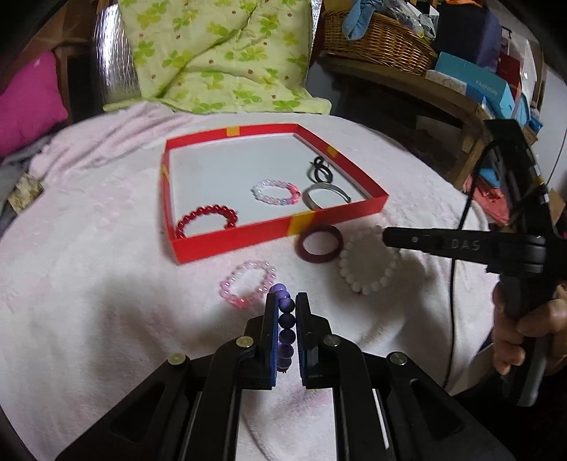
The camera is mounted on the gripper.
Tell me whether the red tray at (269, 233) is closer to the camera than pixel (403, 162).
Yes

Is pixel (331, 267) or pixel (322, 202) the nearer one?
Pixel (331, 267)

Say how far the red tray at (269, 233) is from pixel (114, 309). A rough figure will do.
0.17 metres

